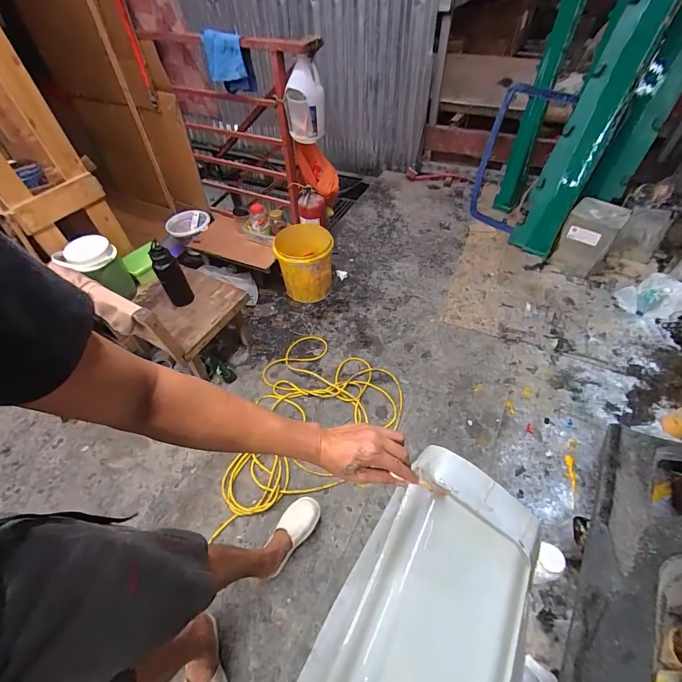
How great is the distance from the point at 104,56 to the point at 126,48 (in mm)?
158

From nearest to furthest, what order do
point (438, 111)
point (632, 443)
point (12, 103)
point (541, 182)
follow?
point (632, 443), point (12, 103), point (541, 182), point (438, 111)

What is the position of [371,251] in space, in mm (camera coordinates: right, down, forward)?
(186, -546, 2137)

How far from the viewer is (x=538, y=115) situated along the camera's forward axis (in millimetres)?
2060

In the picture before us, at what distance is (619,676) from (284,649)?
2.626 feet

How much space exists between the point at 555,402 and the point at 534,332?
37.4cm

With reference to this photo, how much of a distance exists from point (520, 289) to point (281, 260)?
125.8 cm

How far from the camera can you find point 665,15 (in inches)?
57.81

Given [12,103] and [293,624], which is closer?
[293,624]

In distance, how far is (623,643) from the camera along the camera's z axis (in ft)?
2.198

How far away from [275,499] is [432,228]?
1.820m

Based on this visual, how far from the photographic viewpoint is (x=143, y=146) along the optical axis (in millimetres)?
2076

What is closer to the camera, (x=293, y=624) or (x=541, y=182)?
(x=293, y=624)

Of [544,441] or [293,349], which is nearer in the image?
[544,441]

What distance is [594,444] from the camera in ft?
4.297

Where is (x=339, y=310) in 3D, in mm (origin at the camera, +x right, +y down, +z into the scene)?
(-10, -162, 1826)

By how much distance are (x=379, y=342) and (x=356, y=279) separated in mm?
474

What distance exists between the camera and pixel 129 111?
6.249ft

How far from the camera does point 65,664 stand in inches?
15.79

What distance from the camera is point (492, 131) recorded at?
220.2 centimetres

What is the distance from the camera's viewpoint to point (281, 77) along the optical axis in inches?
58.21

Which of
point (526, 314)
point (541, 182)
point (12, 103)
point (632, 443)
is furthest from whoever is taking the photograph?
point (541, 182)

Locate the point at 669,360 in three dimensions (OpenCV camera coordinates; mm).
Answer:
(1425, 83, 1511)
